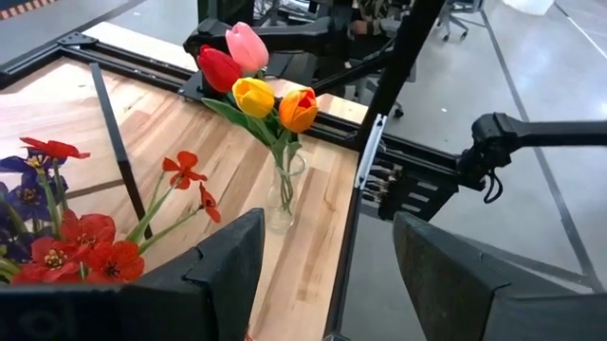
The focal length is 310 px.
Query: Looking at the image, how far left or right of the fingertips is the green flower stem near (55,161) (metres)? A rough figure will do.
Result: 0.18 m to the left
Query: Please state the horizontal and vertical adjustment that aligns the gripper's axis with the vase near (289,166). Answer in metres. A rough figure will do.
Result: 0.03 m to the left, 0.07 m down
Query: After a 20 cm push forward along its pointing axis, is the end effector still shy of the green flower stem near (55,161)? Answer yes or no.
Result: no
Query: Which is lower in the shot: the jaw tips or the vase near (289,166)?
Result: the jaw tips
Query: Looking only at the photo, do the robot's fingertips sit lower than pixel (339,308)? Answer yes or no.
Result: no
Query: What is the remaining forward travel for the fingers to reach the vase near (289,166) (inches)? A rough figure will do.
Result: approximately 11 in
